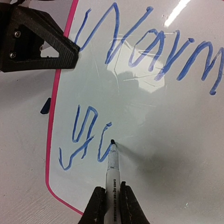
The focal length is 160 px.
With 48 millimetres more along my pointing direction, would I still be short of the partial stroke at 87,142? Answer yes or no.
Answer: yes
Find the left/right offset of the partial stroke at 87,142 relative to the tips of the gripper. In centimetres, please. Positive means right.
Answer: -2.6
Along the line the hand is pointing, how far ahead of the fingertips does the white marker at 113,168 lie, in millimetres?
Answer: 19
